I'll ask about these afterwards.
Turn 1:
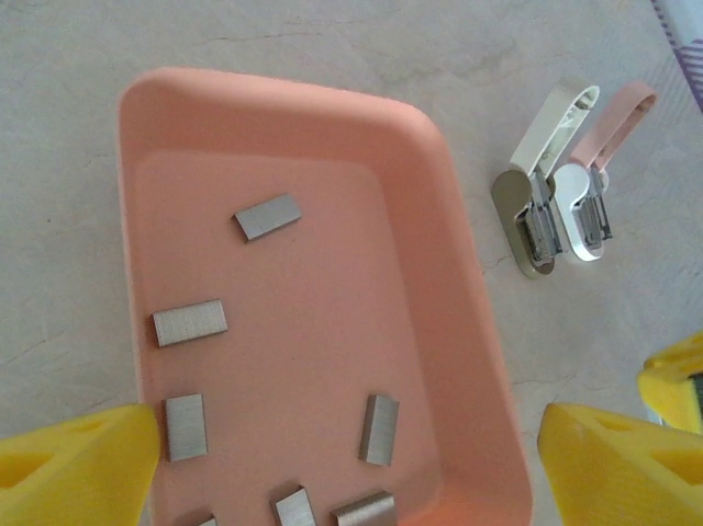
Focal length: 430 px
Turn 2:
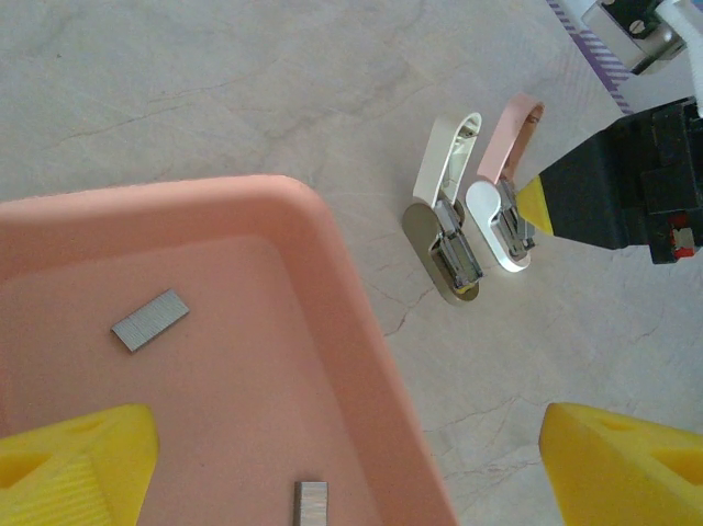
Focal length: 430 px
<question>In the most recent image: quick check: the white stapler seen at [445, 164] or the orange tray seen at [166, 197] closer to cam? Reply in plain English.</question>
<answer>The orange tray is in front.</answer>
